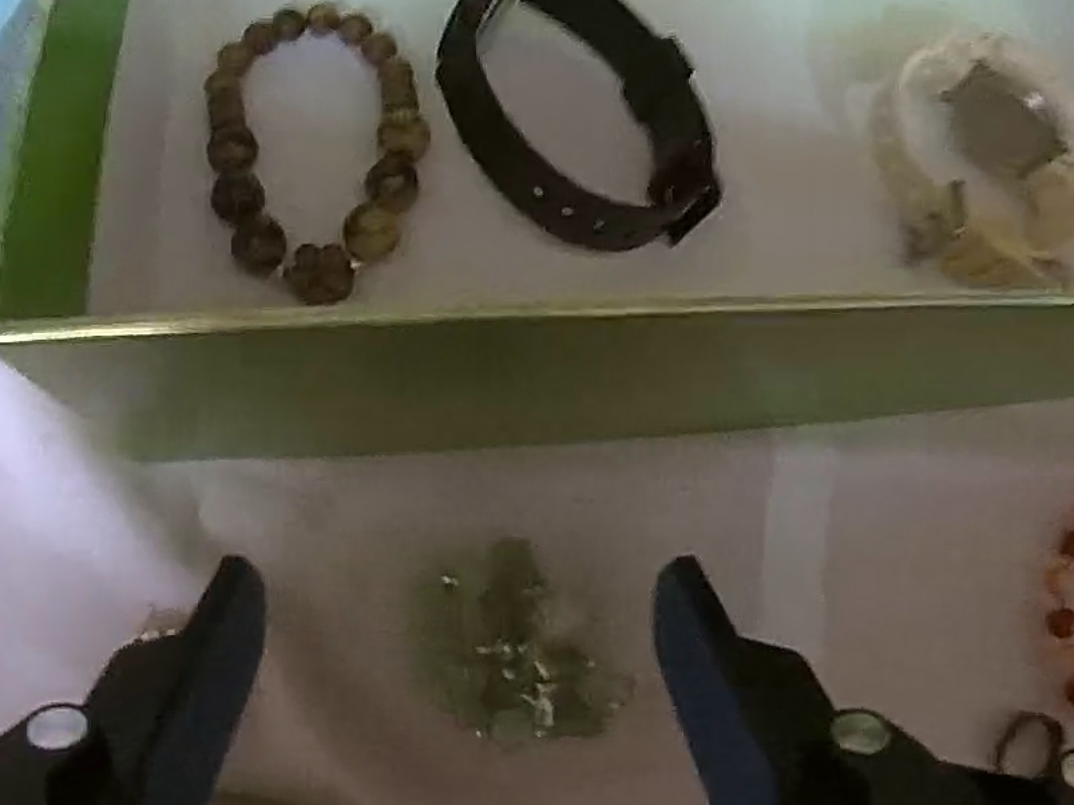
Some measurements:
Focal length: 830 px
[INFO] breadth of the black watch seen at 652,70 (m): 0.067
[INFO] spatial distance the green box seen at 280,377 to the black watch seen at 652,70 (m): 0.118
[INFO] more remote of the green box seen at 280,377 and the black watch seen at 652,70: black watch
